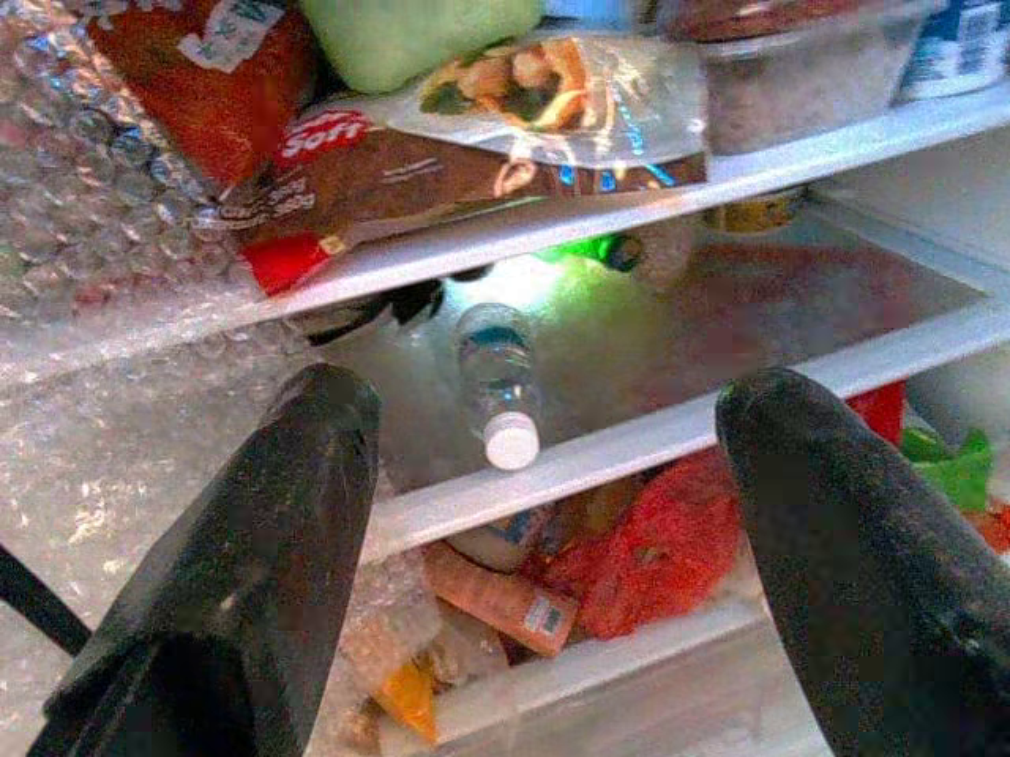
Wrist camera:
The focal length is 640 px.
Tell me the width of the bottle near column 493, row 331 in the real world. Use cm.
4.8 cm.
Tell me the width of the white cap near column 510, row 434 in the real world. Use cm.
3.1 cm.
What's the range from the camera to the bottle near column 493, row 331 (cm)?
43.8 cm.
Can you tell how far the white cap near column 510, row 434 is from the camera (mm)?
365 mm.
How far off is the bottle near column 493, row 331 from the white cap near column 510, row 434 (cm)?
9.8 cm.
